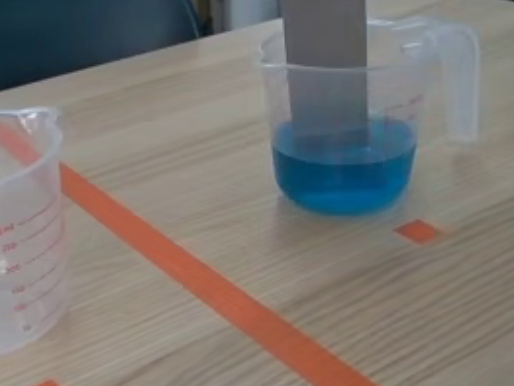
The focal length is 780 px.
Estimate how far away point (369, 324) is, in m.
0.34
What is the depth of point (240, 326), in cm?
34.8
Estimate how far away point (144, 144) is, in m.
0.54
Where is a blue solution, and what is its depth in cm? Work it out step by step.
Pixel: (346, 171)
Opposite edges: (276, 172), (413, 163)
Span in the image = √((413 - 276)² + (172 - 163)²) = 137 px
Real span ≈ 7.4 cm
Depth = focal length × real span / span in the image = 780 × 7.4 / 137 = 42.1 cm
